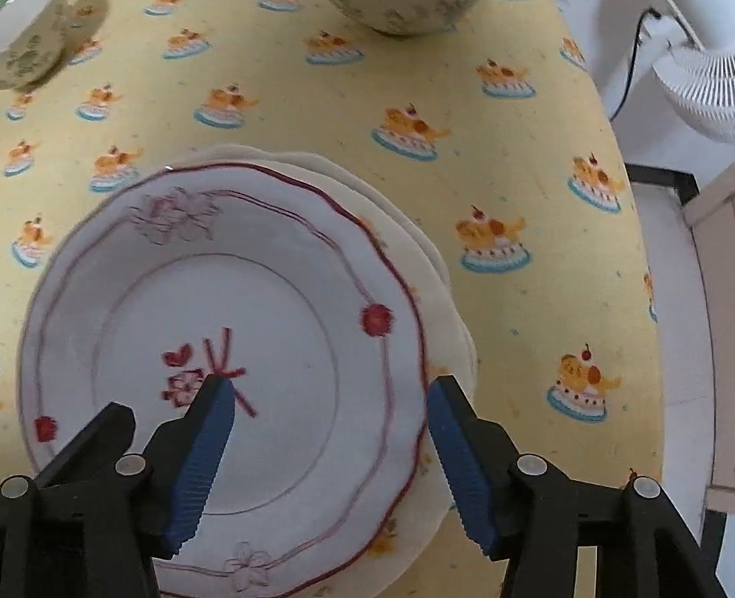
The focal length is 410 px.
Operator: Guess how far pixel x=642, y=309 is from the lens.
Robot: It's roughly 0.194 meters from the lens.
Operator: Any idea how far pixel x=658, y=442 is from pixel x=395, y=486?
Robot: 0.159 meters or so.
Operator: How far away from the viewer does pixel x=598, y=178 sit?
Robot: The camera is 0.213 meters from pixel x=598, y=178.
